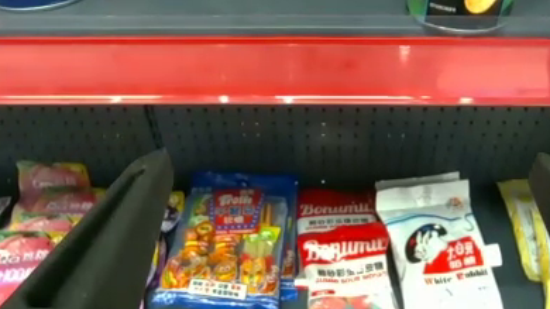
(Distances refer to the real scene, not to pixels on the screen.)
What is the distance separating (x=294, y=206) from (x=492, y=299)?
30.2 cm

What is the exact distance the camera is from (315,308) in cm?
55.9

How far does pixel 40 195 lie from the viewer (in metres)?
0.754

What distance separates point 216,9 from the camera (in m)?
0.306

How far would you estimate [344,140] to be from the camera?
0.686m

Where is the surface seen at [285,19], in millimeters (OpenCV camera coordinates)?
(6, -80, 280)

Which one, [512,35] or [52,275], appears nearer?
[52,275]

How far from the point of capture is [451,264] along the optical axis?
1.869ft

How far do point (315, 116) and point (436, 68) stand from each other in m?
0.398

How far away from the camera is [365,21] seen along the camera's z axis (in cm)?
27.6

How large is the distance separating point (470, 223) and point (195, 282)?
0.377 metres

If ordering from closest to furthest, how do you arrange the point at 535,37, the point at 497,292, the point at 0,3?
the point at 535,37 → the point at 0,3 → the point at 497,292

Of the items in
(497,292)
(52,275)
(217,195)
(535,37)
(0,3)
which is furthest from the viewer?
(217,195)

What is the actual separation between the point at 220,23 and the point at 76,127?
50.6cm

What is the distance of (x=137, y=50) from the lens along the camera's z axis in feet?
0.935

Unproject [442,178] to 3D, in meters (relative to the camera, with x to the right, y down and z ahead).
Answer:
(0.252, 0.037, 0.674)

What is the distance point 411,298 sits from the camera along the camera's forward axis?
0.555 metres

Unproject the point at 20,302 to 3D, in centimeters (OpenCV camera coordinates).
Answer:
(-4.2, 2.5, 7.8)

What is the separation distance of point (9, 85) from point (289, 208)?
0.437 meters

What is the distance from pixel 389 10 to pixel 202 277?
16.64 inches

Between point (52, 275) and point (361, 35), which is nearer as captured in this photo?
point (52, 275)

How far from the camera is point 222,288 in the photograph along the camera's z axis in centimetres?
57.4

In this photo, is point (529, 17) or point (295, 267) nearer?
point (529, 17)
